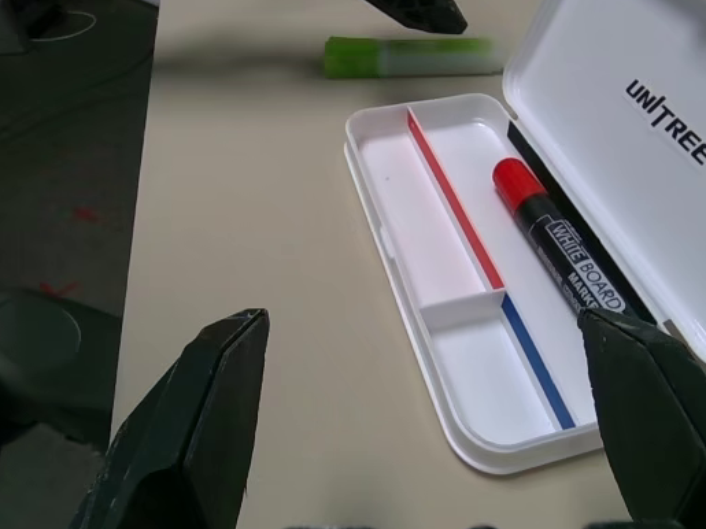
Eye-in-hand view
How long is the lime-green highlighter in actual size? Give it in cm. Just the number.
11
will need to grip the lime-green highlighter, how wide is it
Give it in cm. Just the number.
2
need distance the marker near 587,287 to the lime-green highlighter near 350,56
Give it in cm. Just the number.
21
Quick one: depth of the marker near 587,287? Give it in cm. Just the number.
20
Find the distance between the lime-green highlighter and the camera. Give it in cm. Just the number.
33
